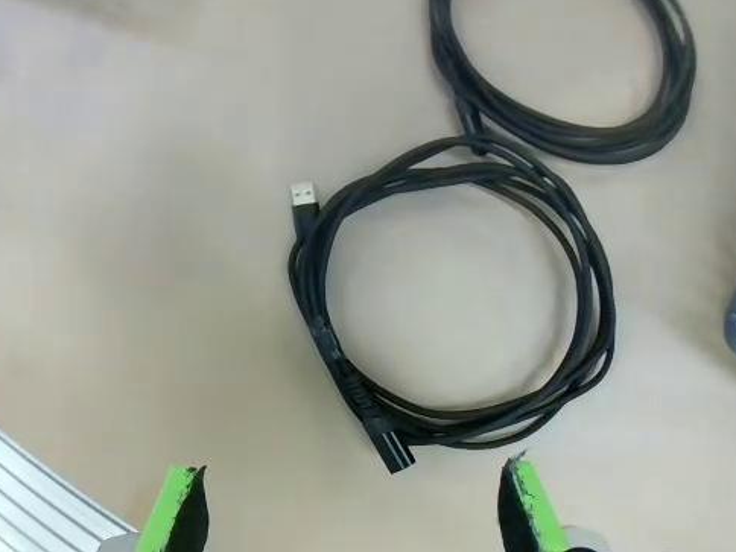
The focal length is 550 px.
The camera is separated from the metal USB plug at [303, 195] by 301 millimetres.
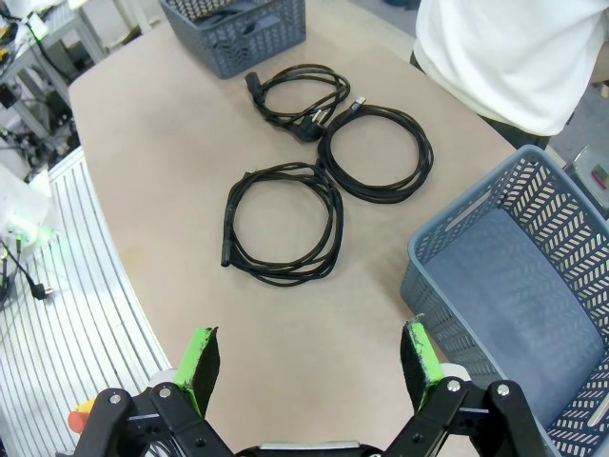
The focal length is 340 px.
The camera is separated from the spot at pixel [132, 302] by 578 millimetres.
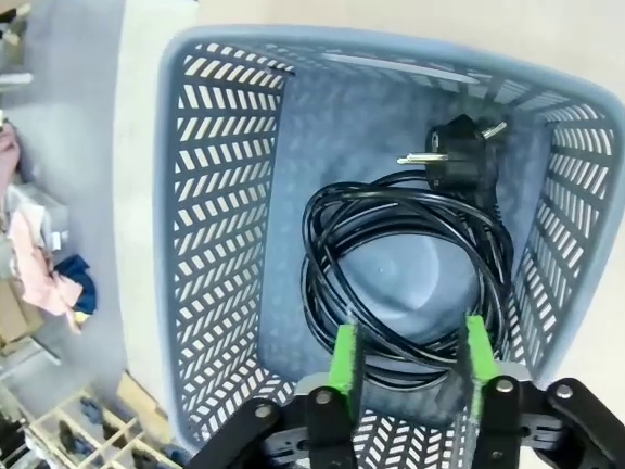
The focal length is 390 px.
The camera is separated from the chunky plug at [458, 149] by 186 millimetres.
